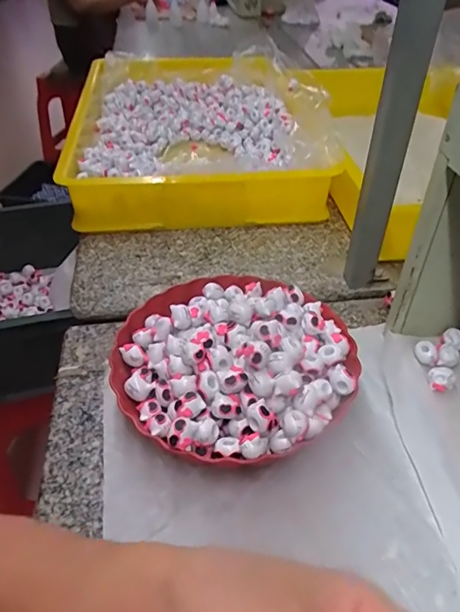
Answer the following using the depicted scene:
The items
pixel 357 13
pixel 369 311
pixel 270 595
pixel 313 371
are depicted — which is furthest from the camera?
pixel 357 13

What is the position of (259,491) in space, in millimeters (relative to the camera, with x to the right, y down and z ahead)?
(27, 167, 427)

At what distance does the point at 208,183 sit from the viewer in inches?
26.22

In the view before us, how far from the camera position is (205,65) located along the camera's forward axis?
1.155m

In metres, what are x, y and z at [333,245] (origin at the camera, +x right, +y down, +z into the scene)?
(0.153, -0.090, 0.706)

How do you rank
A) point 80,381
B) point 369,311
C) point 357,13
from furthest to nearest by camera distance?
point 357,13, point 369,311, point 80,381

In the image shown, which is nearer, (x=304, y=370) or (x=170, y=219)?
(x=304, y=370)

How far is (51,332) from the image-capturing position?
700 mm

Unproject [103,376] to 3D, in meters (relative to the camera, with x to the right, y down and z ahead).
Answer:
(-0.139, 0.078, 0.521)

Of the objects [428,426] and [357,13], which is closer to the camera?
[428,426]

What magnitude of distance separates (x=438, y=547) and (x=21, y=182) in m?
2.429

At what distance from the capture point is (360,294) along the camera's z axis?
62.9 centimetres

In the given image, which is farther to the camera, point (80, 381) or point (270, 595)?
point (80, 381)

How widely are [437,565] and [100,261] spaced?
529 mm

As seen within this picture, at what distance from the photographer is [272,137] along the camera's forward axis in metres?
0.870

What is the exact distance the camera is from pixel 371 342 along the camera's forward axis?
0.540 m

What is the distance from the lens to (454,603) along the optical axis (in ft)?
1.165

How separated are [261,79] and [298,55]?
0.604 meters

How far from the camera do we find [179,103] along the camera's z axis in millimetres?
1055

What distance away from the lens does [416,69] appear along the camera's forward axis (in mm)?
454

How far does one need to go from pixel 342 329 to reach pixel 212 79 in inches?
33.48

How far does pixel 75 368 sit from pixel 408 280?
1.226 feet

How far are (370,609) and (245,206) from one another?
60.7 centimetres
